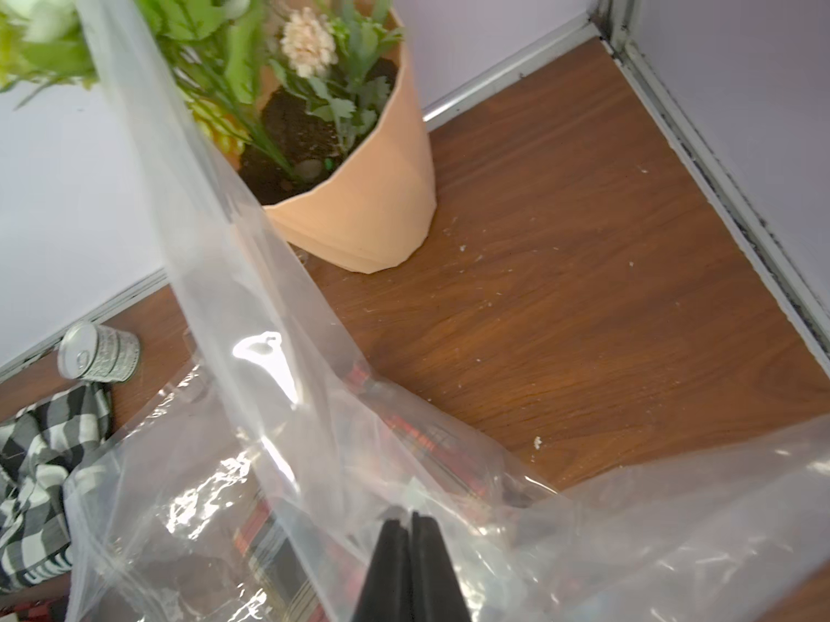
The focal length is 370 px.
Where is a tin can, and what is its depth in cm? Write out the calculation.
Pixel: (100, 350)
Edges: (96, 380), (101, 325)
Size in the image = √((101 - 96)² + (380 - 325)²) = 55 px
Real size ≈ 7.4 cm
Distance = focal length · real size / size in the image = 370 · 7.4 / 55 = 49.8 cm
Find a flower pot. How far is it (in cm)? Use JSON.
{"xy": [359, 220], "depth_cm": 34.1}
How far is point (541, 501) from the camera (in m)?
0.330
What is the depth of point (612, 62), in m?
0.449
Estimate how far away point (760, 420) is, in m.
0.303
